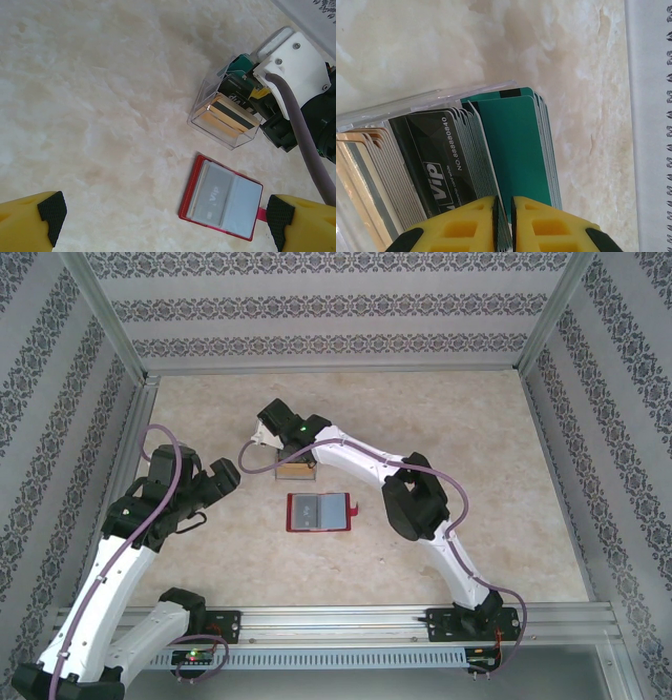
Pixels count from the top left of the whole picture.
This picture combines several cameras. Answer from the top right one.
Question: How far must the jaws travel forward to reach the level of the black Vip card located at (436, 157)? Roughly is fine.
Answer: 20 millimeters

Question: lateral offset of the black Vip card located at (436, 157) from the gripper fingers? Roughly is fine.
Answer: 35 millimeters to the left

